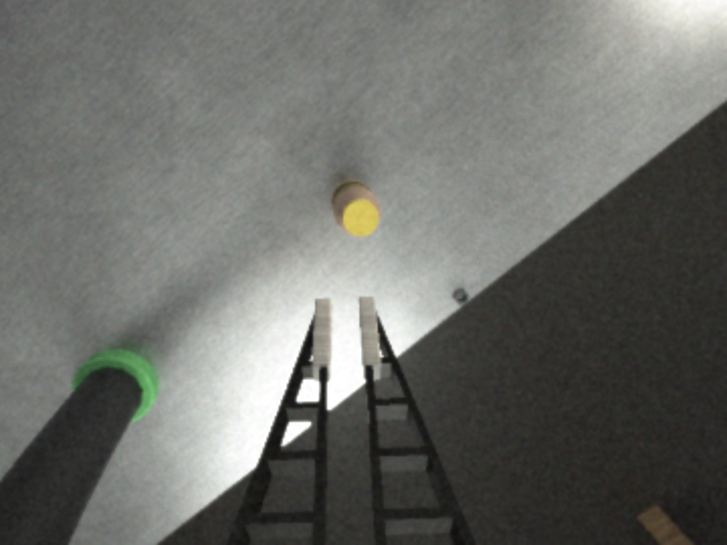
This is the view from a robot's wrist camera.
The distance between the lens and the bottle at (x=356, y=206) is 36 centimeters.
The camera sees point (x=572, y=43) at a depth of 43 centimeters.
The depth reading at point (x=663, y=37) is 44 centimeters.
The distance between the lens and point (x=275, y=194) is 45 centimeters.
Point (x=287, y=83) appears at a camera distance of 42 centimeters.
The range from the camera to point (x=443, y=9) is 41 centimeters.
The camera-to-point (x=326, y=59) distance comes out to 41 centimeters.
